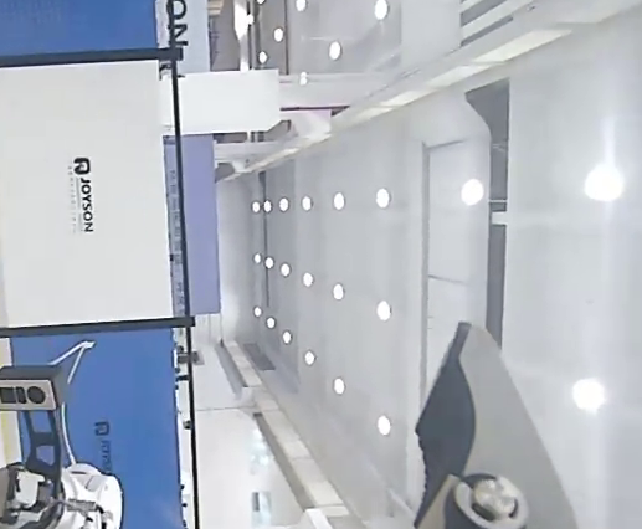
Estimate how far from the lens the spot at pixel (415,103) is.
a: 10.18 metres
b: 6.34 metres
c: 2.46 metres
d: 3.95 metres
Answer: b: 6.34 metres
Estimate how far from the lens the spot at pixel (52,185) is.
a: 5.99 metres
b: 2.86 metres
Answer: b: 2.86 metres
Estimate how far from the lens the spot at pixel (288,224) is.
a: 13.79 metres
b: 24.29 metres
c: 4.45 metres
d: 7.84 metres
Answer: d: 7.84 metres
